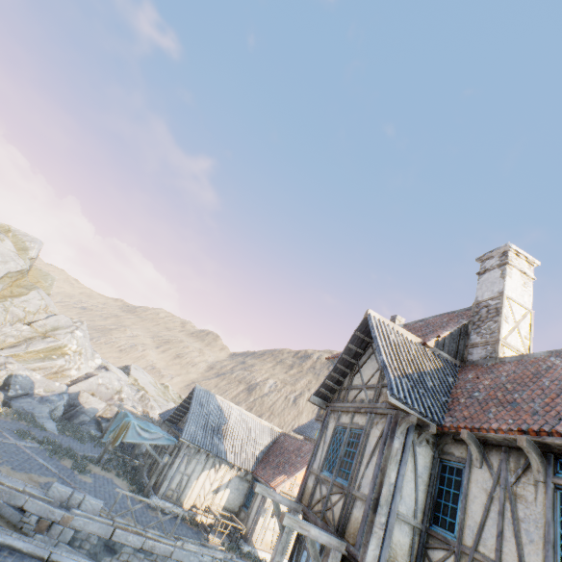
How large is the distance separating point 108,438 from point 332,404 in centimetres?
1528

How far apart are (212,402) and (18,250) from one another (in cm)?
2616

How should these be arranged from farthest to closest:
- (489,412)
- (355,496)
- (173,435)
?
1. (173,435)
2. (355,496)
3. (489,412)

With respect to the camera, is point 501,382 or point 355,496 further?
point 501,382

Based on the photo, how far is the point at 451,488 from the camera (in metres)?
6.38

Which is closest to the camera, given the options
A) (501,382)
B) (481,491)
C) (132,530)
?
(481,491)

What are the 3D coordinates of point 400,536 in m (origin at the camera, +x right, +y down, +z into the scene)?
(2.44, 5.18, 6.28)

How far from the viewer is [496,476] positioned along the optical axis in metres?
5.66

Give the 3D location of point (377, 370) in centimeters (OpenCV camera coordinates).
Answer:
(289, 265, 911)

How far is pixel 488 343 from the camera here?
991 centimetres

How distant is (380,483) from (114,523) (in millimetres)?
12115

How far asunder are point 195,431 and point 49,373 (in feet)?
55.2

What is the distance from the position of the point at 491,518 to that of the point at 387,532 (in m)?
1.96

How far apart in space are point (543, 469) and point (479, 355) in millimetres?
5561

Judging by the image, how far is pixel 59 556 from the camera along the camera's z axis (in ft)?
30.5

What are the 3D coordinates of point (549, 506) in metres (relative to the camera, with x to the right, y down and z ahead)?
(4.16, 3.50, 4.72)

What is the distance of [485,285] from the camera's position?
1145 cm

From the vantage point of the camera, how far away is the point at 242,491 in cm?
1979

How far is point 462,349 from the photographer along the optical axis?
11.1m

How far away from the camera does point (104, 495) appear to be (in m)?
15.5

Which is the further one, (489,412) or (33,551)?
(33,551)

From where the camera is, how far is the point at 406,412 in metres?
6.95

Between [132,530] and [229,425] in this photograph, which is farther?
[229,425]
